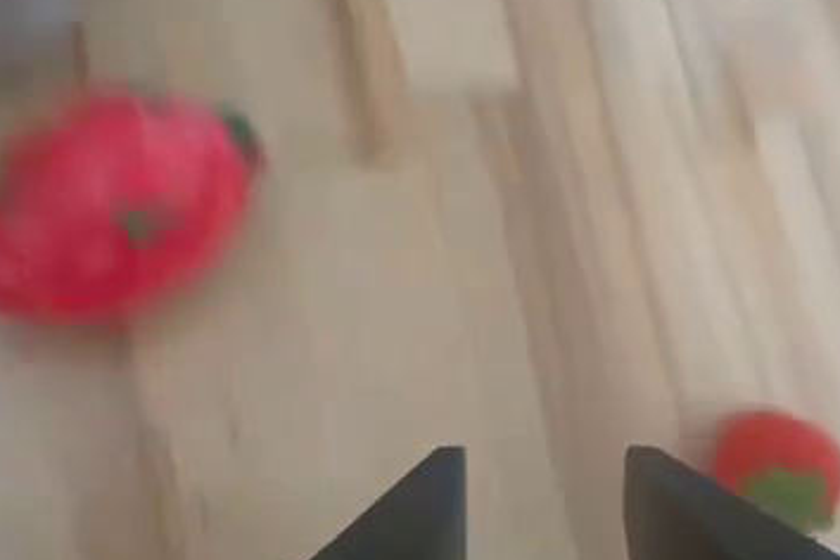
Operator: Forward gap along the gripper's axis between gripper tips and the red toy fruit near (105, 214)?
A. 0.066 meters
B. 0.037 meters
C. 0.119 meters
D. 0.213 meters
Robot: A. 0.066 meters
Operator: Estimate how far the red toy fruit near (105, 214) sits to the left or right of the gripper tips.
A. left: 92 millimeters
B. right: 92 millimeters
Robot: A. left: 92 millimeters
